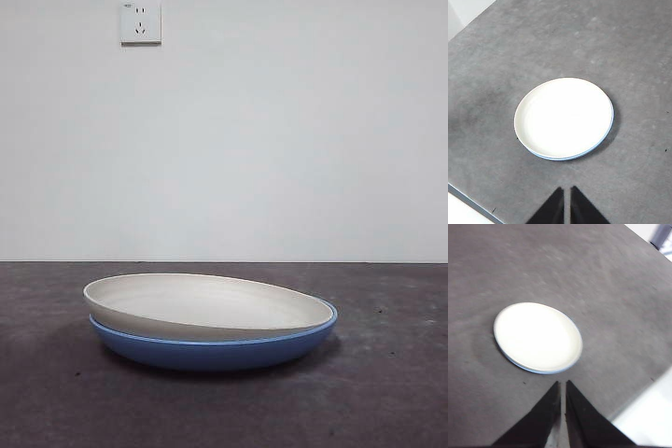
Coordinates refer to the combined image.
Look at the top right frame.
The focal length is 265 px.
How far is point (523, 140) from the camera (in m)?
0.534
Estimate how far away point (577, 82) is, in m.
0.586
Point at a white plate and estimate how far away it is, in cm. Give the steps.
Position in the image: (562, 117)
Edge pixels: (530, 152), (596, 85)
Size in the image = √((596 - 530)² + (152 - 85)²) = 94 px
Real size ≈ 19.7 cm
Depth = focal length · real size / size in the image = 265 · 19.7 / 94 = 55.5 cm
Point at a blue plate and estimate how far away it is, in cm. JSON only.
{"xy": [608, 125], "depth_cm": 50.3}
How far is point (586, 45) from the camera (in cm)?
69.8
